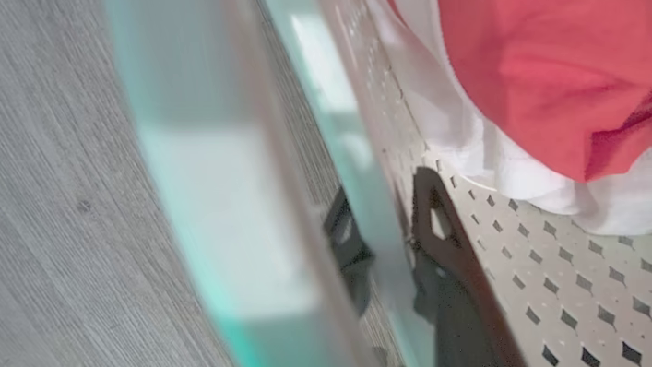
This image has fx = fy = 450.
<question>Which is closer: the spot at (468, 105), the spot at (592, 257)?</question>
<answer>Going with the spot at (468, 105).</answer>
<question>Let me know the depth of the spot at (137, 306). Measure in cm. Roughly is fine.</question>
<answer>Looks like 40 cm.</answer>
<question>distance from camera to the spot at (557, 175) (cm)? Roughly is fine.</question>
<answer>Roughly 15 cm from the viewpoint.</answer>
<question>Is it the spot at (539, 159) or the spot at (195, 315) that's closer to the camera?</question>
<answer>It looks like the spot at (539, 159) is nearer.</answer>
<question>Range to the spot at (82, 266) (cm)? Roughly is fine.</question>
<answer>Estimated at 39 cm.</answer>
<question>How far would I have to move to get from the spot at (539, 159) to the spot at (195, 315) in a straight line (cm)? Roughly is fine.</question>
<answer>34 cm</answer>
